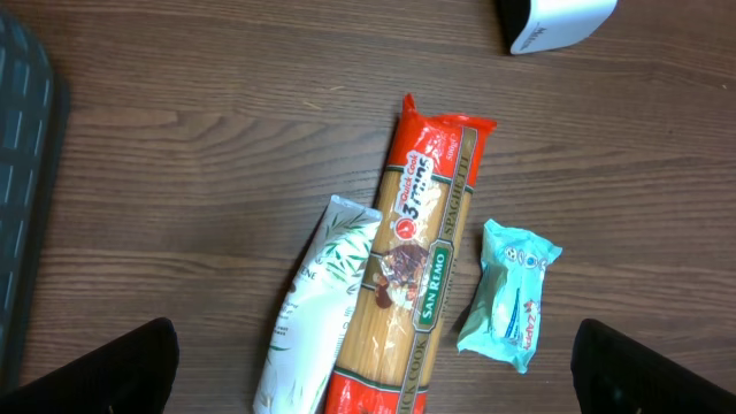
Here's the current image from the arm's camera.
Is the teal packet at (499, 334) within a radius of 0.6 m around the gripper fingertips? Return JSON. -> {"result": true}
